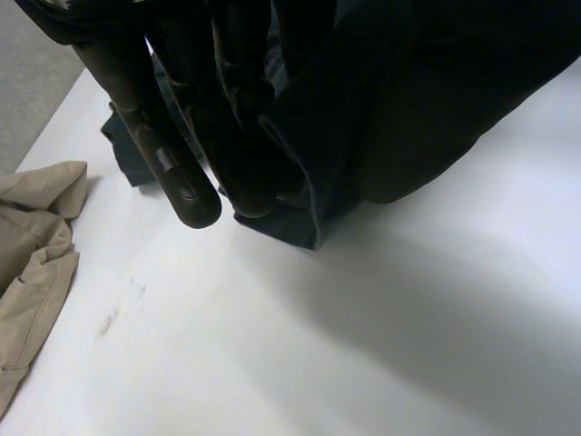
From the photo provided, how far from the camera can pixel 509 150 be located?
206 millimetres

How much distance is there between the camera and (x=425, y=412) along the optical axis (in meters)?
0.17

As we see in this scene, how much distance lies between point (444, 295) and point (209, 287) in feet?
0.58

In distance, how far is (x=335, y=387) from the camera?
0.20 metres

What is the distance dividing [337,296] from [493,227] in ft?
0.32

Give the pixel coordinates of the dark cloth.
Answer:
[408, 109]

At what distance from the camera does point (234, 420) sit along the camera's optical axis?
22.6 cm

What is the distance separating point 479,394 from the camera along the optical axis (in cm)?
16.7

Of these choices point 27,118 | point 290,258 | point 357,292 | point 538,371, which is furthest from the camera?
point 27,118

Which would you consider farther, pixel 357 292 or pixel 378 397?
pixel 357 292

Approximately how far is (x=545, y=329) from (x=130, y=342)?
30.0 centimetres

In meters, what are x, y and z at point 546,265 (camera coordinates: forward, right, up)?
(0.174, 0.126, -0.022)

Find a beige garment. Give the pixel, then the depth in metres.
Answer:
[27,255], 0.394 metres

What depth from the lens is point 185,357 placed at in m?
0.27

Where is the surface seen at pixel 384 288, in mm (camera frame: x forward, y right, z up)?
(211, 55, -40)

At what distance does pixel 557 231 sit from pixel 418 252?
0.07 metres

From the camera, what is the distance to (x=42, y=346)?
0.37 m

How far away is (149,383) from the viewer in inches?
10.87

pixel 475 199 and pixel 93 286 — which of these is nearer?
pixel 475 199
